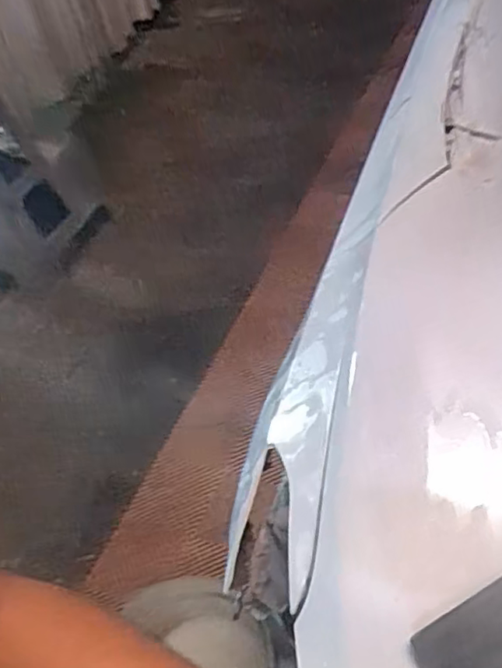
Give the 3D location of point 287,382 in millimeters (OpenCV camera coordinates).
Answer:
(48, 64, 775)

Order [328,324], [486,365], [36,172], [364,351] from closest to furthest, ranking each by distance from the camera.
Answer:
[486,365]
[364,351]
[328,324]
[36,172]

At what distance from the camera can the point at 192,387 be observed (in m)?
1.80

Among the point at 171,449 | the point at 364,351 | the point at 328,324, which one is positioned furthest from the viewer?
the point at 171,449

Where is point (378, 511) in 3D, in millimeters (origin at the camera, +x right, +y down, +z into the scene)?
(124, 174, 560)

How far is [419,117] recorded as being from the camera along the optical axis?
2.829ft

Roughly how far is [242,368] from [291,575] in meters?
1.23

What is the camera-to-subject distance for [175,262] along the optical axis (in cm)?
210.5

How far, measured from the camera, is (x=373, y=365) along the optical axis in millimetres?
651

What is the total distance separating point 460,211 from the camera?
69.2 centimetres

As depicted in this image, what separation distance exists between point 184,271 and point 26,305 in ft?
1.58

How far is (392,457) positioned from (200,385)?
49.17 inches

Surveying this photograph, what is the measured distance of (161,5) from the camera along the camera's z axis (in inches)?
99.06

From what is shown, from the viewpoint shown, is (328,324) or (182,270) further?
(182,270)

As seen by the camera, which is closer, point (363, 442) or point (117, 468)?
point (363, 442)

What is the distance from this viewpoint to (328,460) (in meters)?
0.63

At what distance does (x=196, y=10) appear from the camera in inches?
95.49

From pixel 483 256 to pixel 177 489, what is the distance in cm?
115.7

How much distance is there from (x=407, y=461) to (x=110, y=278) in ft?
5.21

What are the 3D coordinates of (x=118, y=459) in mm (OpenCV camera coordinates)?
(-366, 361, 1721)

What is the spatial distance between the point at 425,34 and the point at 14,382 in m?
1.40

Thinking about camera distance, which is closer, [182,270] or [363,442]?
[363,442]

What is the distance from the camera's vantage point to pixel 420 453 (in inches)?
22.34
